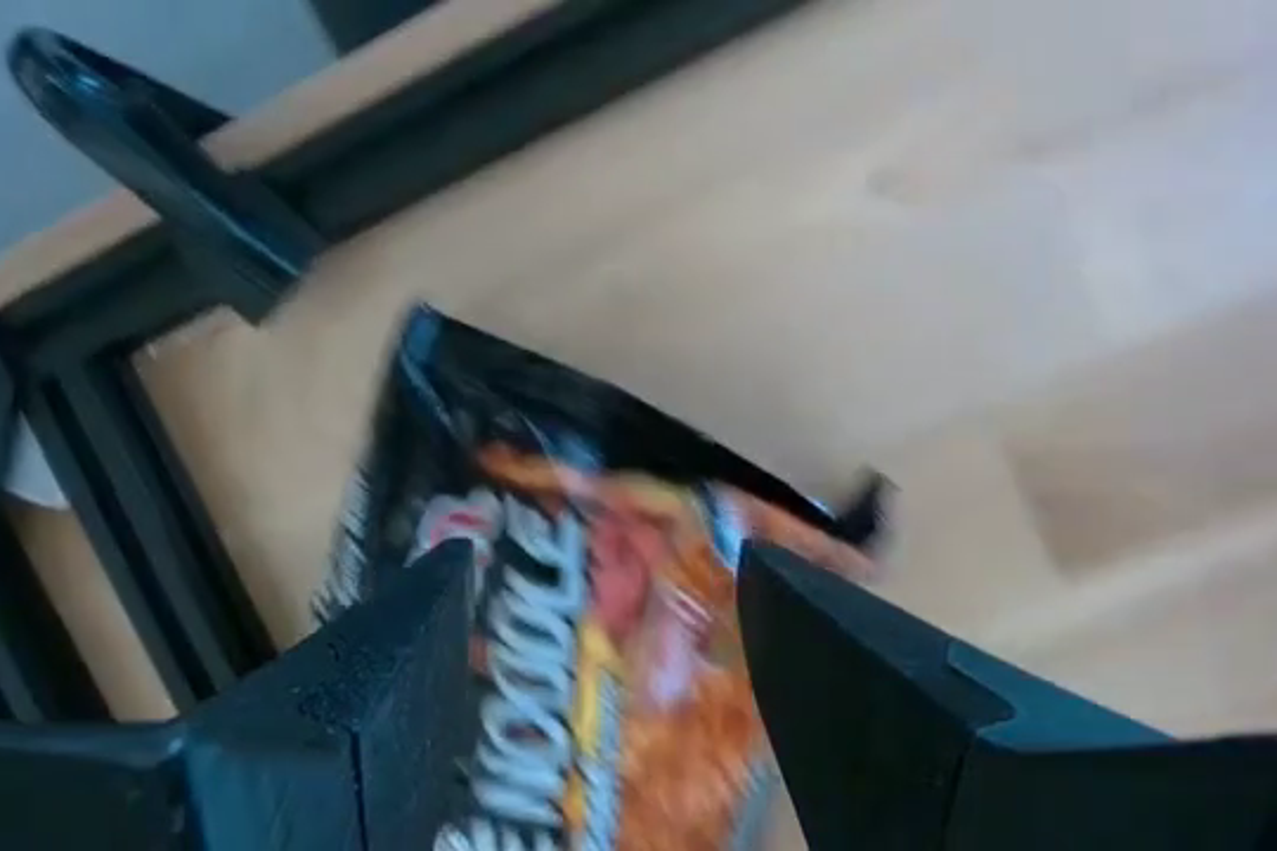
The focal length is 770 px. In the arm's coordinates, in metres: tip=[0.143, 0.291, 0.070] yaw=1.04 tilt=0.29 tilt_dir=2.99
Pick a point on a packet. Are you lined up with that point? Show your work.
Packet: at (594, 556)
Spot straight below the gripper: (607, 512)
Offset right in the picture ≈ -0.002 m
Offset up in the picture ≈ -0.008 m
Picture right, in the arm's axes = (cos(yaw), sin(yaw)) = (cos(1.04), sin(1.04)) = (0.506, 0.862)
Picture up, in the arm's axes = (-sin(yaw), cos(yaw)) = (-0.862, 0.506)
Move = offset right * picture right + offset up * picture up = -0.002 * (0.506, 0.862) + (-0.008) * (-0.862, 0.506) = (0.006, -0.006) m
New position = tip + move = (0.143, 0.291) + (0.006, -0.006) = (0.149, 0.285) m
Length of the move = sqrt(0.006^2 + (-0.006)^2) = 0.008 m
Lined up (within 0.02 m)? 0.008 < 0.02, so yes
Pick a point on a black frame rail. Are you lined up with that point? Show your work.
Black frame rail: at (407, 171)
Spot straight below the gripper: (607, 512)
Offset right in the picture ≈ -0.045 m
Offset up in the picture ≈ 0.072 m
Picture right, in the arm's axes = (cos(yaw), sin(yaw)) = (cos(1.04), sin(1.04)) = (0.506, 0.862)
Picture up, in the arm's axes = (-sin(yaw), cos(yaw)) = (-0.862, 0.506)
Move = offset right * picture right + offset up * picture up = -0.045 * (0.506, 0.862) + 0.072 * (-0.862, 0.506) = (-0.085, -0.002) m
New position = tip + move = (0.143, 0.291) + (-0.085, -0.002) = (0.058, 0.289) m
Length of the move = sqrt((-0.085)^2 + (-0.002)^2) = 0.085 m
Lined up (within 0.02 m)? 0.085 >= 0.02, so no
